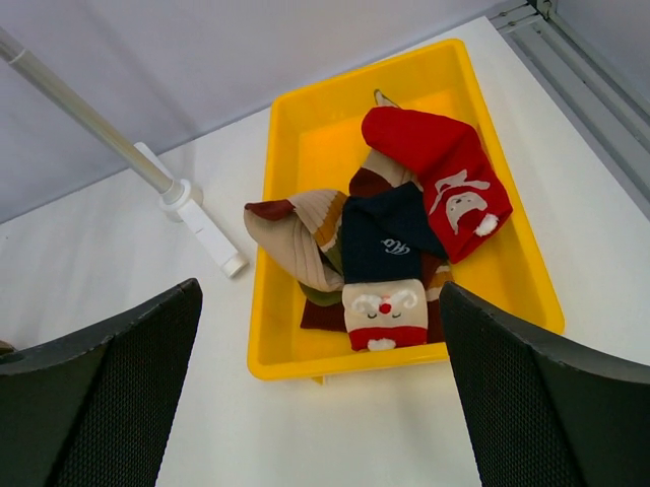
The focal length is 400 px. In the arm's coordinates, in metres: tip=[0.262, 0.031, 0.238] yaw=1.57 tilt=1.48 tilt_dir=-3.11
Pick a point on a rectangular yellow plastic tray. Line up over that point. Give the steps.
Rectangular yellow plastic tray: at (295, 132)
Where the gripper would land: (427, 410)
Error right in the picture ~ -0.125 m
Error up in the picture ~ 0.365 m
Picture right, in the arm's axes = (cos(yaw), sin(yaw)) = (cos(1.57), sin(1.57)) = (0.001, 1.000)
Picture up, in the arm's axes = (-sin(yaw), cos(yaw)) = (-1.000, 0.001)
Move = error right * picture right + error up * picture up = -0.125 * (0.001, 1.000) + 0.365 * (-1.000, 0.001) = (-0.365, -0.125) m
Target = tip + move = (0.262, 0.031) + (-0.365, -0.125) = (-0.103, -0.094) m
Length of the move = sqrt((-0.365)**2 + (-0.125)**2) = 0.386 m
Lined up to begin with (within 0.02 m)? 0.386 >= 0.02, so no
